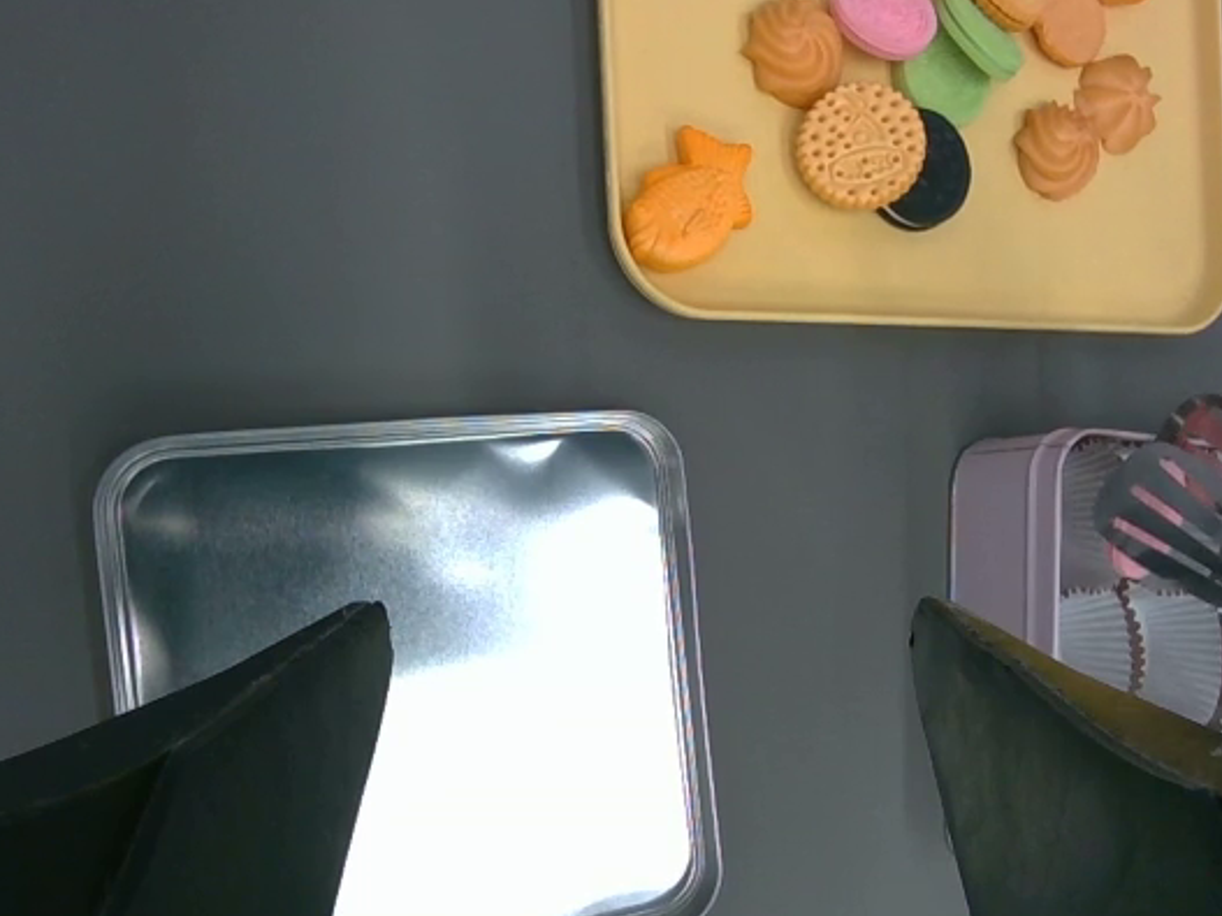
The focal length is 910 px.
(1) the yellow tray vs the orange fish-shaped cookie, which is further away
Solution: yellow tray
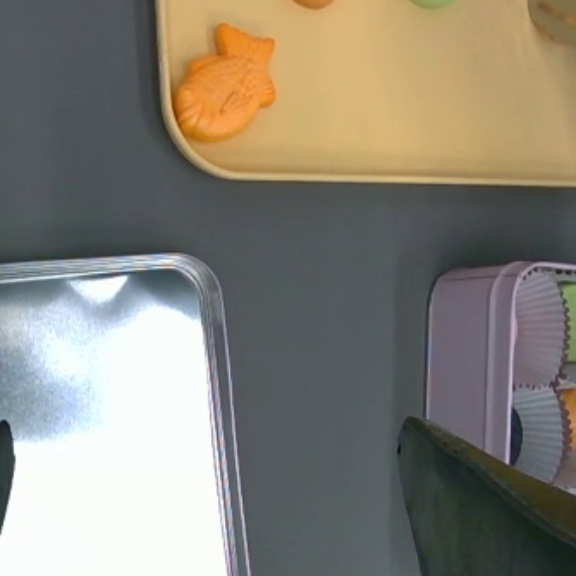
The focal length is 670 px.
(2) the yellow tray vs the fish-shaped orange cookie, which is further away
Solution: yellow tray
